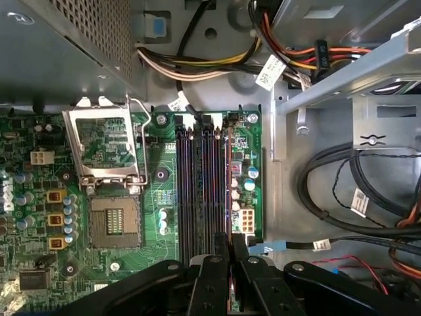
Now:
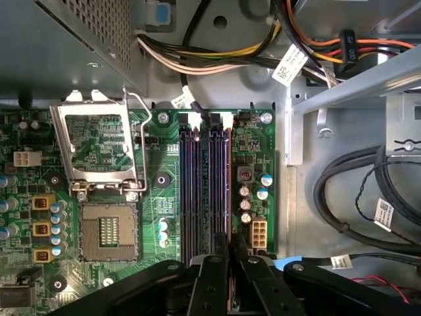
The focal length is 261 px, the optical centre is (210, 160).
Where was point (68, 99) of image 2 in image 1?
[78, 105]
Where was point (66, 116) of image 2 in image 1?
[76, 120]
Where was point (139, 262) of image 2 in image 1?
[141, 248]
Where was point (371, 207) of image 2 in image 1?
[348, 196]
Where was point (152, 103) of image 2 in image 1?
[152, 106]
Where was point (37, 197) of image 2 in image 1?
[51, 191]
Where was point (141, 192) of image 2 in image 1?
[143, 186]
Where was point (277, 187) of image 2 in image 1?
[264, 179]
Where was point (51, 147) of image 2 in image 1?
[63, 147]
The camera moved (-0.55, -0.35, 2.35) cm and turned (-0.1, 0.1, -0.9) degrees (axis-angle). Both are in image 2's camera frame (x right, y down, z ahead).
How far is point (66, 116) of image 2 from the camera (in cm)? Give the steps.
Match in image 1: (76, 120)
Lens distortion: small
With the camera's turn undone = (76, 120) rotated by (0.1, -0.1, 0.9) degrees = (76, 117)
Parallax in x = 76 − 66 = 10 px
Pixels from centre = 76 − 210 = -134 px
Depth = (focal length × move right − pixels from centre × move ahead) ÷ parallax = (261 × (-0.55) − (-134) × 2.35) ÷ 10 = (-143.55 − (-314.9)) ÷ 10 = 171.35 ÷ 10 = 17.1 cm
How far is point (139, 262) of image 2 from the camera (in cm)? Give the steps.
Match in image 1: (141, 248)
Lens distortion: small
With the camera's turn undone = (141, 248) rotated by (0.1, -0.1, 0.9) degrees = (139, 246)
Parallax in y = 246 − 262 = -16 px
Pixels from centre = 246 − 160 = 86 px
Depth = (focal length × move down − pixels from centre × move ahead) ÷ parallax = (261 × (-0.35) − 86 × 2.35) ÷ (-16) = (-91.35 − 202.1) ÷ (-16) = -293.45 ÷ (-16) = 18.3 cm
